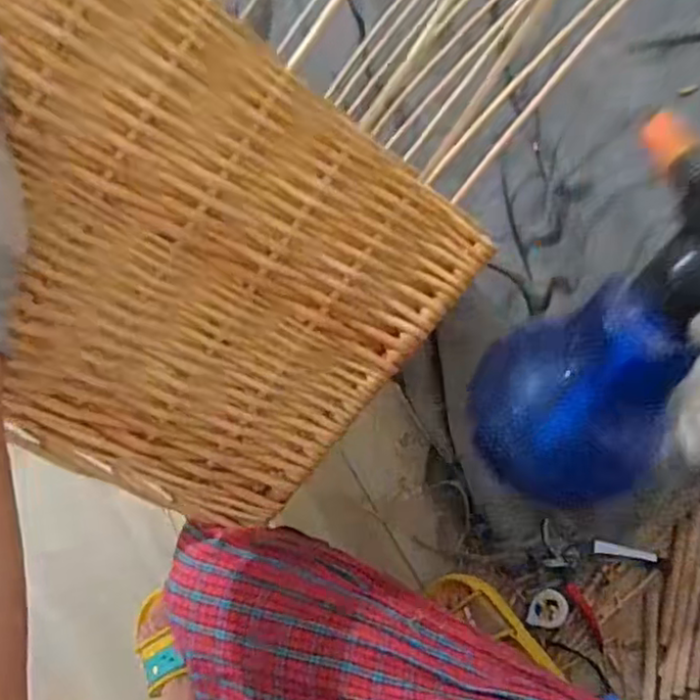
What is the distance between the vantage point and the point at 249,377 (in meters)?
0.505

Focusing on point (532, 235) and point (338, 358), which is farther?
point (532, 235)

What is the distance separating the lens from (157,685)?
832mm

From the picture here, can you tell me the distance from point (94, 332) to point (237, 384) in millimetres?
101

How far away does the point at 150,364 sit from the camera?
0.487m

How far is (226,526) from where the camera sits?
546 mm

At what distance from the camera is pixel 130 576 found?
3.043 feet

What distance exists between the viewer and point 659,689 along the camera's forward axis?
2.623 feet

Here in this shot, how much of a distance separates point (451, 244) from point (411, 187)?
4.9cm

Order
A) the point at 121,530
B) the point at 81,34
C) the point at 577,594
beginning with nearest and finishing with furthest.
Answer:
the point at 81,34
the point at 577,594
the point at 121,530

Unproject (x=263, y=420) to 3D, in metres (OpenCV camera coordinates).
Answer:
(-0.066, 0.056, 0.519)

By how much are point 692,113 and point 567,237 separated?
23.1 centimetres

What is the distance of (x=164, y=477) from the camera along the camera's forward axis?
1.711 feet

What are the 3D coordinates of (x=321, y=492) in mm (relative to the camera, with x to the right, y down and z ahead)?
(-41, 207, 953)

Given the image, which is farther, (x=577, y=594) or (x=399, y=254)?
(x=577, y=594)

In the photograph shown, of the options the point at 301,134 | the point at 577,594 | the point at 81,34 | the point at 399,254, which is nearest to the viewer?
the point at 81,34

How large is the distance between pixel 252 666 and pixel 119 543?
0.501 m

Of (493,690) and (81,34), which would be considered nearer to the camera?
(81,34)

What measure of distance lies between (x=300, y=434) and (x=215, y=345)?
97mm

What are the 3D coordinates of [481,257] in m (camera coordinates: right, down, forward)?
(0.096, -0.064, 0.498)

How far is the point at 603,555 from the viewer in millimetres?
856

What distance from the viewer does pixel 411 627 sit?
0.521 metres

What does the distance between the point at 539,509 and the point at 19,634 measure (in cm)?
67.1
